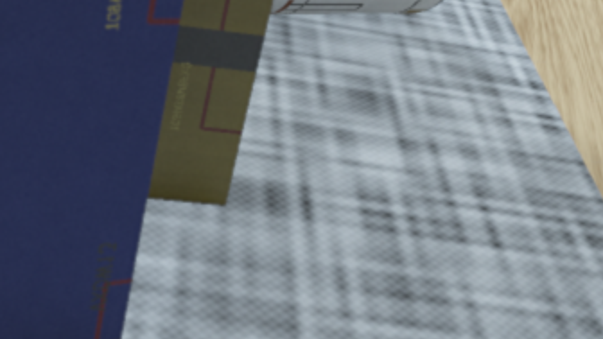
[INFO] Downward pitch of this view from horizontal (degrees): 33 deg
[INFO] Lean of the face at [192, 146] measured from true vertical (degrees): 0 deg
